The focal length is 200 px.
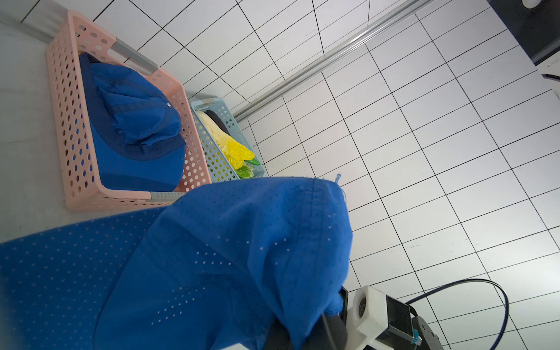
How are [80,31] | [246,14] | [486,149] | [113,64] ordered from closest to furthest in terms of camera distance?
1. [80,31]
2. [113,64]
3. [246,14]
4. [486,149]

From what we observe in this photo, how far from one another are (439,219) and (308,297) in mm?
657

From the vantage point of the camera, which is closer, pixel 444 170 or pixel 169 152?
pixel 169 152

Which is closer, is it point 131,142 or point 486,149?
point 131,142

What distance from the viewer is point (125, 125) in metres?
0.350

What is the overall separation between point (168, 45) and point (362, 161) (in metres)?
0.601

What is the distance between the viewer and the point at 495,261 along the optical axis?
52.3 centimetres

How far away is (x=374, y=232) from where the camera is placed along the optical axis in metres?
0.618

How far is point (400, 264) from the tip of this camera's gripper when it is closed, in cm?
62.5

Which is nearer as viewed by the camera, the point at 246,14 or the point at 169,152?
the point at 169,152

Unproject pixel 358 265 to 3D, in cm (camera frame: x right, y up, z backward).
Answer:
(21.6, -26.6, -62.3)

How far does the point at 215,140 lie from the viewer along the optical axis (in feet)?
1.753

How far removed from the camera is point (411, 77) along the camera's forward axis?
2.025 feet

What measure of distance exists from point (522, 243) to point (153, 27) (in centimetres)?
100.0

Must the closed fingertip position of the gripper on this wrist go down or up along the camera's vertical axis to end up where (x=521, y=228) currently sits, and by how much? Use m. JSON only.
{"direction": "down", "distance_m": 0.078}

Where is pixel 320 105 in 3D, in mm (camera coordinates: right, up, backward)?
(108, 234, -700)

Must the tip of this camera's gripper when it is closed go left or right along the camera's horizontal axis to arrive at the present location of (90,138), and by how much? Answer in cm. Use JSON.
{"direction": "left", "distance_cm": 26.2}

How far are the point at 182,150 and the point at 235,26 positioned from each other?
0.306 meters

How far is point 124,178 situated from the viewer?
33.7 centimetres

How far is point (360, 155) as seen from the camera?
646 millimetres

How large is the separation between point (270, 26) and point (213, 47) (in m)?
0.155

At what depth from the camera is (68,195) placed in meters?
0.266

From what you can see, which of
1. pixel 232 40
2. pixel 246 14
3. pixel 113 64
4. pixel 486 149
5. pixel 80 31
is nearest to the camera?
pixel 80 31

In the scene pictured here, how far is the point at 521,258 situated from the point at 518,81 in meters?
0.444

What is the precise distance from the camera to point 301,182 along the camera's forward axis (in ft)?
0.351

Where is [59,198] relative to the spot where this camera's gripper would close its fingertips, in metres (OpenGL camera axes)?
(-0.311, 0.022, -0.170)

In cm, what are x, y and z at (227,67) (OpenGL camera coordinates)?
(-18.1, 29.7, -57.3)
